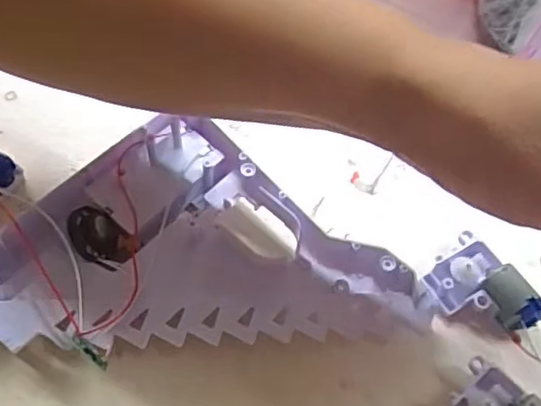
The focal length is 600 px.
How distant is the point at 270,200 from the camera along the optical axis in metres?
0.277

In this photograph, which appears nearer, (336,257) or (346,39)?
(346,39)

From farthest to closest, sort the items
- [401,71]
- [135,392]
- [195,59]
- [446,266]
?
[446,266], [135,392], [195,59], [401,71]

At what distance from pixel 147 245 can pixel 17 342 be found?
66 millimetres

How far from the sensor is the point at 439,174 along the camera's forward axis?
0.194m

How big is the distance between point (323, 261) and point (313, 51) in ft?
0.375

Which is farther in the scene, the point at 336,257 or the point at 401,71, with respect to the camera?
the point at 336,257

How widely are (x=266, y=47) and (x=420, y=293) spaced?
13.3cm

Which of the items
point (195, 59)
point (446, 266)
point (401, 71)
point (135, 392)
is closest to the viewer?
point (401, 71)

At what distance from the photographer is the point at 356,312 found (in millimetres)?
262

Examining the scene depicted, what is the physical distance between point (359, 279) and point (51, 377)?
13.8 centimetres

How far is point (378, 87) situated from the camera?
0.592 ft

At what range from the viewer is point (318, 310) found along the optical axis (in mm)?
261

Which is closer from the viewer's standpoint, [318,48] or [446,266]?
[318,48]

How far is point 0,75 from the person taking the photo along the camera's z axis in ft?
1.125

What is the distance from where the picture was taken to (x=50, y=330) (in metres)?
0.251

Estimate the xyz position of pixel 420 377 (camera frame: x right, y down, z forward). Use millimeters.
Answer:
(65, 75, 258)

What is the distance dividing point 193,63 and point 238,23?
0.078ft

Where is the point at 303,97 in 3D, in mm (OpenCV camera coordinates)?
(11, -35, 197)

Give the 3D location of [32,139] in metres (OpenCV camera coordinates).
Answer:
(-0.124, -0.033, 0.321)

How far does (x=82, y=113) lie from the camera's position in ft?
1.085

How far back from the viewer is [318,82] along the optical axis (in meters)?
0.190
